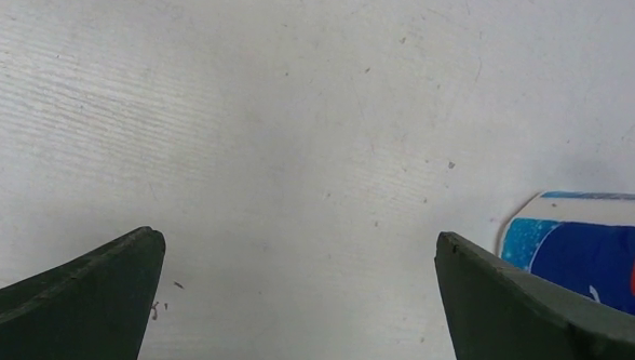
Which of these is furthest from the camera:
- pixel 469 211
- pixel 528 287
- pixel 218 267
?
pixel 469 211

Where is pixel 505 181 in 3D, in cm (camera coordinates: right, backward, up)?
(13.4, -33.2, -0.1)

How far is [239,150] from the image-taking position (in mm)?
245

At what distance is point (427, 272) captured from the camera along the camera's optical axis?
11.83 inches

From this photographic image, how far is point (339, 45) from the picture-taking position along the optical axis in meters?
0.272

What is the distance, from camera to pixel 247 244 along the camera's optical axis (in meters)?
0.247

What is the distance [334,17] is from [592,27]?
23.7 cm

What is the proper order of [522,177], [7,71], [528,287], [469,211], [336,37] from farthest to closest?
[522,177]
[469,211]
[336,37]
[7,71]
[528,287]

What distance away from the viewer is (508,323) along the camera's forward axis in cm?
9.3

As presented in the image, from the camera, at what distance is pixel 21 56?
0.660 ft

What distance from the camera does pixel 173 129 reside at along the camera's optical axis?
23.0 centimetres

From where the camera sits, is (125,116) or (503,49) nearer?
(125,116)

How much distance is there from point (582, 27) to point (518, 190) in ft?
0.480

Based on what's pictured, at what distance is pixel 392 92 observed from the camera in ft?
0.946

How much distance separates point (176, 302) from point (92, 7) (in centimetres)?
14.5

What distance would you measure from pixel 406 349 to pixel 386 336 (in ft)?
0.062

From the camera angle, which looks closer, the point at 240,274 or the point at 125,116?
the point at 125,116

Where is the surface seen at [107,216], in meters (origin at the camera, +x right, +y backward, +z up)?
(-0.098, -0.217, -0.017)

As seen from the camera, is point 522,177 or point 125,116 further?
point 522,177

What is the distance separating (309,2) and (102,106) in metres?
0.125

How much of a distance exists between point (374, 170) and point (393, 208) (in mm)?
27

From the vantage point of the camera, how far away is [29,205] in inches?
7.97

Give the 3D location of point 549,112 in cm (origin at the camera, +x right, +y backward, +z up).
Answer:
(17.4, -35.3, 5.0)
